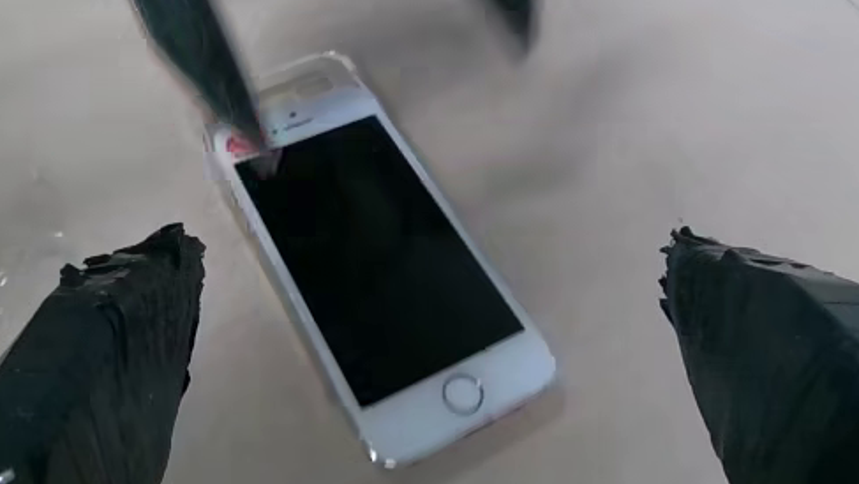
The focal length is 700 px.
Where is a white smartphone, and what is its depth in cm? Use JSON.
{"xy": [429, 350], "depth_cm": 19.4}
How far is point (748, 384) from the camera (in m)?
0.079
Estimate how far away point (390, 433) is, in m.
0.185
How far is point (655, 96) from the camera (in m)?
0.256
